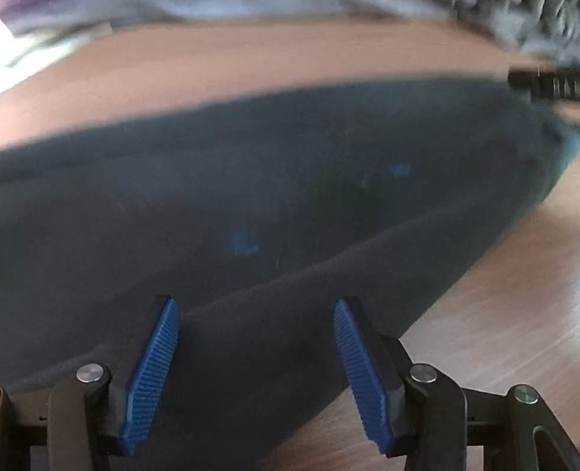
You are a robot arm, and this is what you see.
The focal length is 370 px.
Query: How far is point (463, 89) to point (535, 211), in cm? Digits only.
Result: 10.4
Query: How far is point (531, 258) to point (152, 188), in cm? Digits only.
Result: 21.4
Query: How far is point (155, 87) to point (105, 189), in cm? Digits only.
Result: 11.6
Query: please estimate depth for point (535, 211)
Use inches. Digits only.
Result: 8.0
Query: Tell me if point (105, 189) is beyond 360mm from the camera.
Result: No
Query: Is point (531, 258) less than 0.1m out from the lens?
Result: No
